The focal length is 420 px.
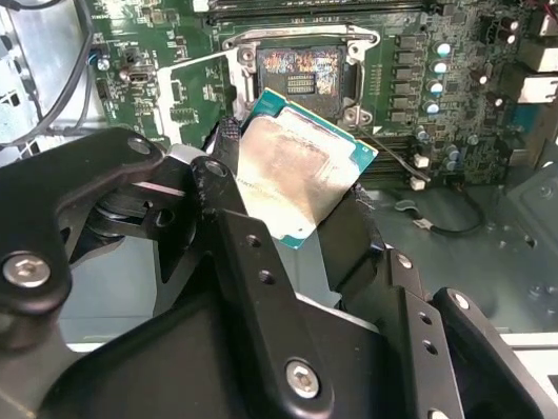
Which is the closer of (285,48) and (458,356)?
(458,356)

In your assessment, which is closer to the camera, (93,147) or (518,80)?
(93,147)

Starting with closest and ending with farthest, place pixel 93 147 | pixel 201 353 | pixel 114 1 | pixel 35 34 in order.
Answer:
pixel 201 353 → pixel 93 147 → pixel 114 1 → pixel 35 34

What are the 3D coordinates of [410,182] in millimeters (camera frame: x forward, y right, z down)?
(324, 100, -21)

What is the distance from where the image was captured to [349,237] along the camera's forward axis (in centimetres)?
13.8

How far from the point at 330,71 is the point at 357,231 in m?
0.175

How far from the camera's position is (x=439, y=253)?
28.6 centimetres

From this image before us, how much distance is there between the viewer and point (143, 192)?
0.325 ft

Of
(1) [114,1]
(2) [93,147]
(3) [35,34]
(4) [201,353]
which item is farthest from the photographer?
(3) [35,34]

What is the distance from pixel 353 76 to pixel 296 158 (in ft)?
0.554

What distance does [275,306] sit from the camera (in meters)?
0.073

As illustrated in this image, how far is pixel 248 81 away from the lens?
28.0 cm

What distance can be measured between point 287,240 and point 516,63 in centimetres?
22.0

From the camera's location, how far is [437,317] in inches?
3.85

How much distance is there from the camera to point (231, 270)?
78mm

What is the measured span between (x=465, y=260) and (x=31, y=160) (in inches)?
10.48

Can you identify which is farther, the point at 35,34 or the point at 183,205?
the point at 35,34

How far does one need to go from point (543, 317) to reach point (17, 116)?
0.301 metres

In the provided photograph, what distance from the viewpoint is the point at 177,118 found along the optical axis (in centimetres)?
30.1

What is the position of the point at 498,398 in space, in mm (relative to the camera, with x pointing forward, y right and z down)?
(92, 47, 41)

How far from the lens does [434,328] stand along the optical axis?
0.306 feet

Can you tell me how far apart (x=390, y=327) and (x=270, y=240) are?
1.28 inches

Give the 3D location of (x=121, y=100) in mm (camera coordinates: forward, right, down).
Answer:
(292, -113, -78)
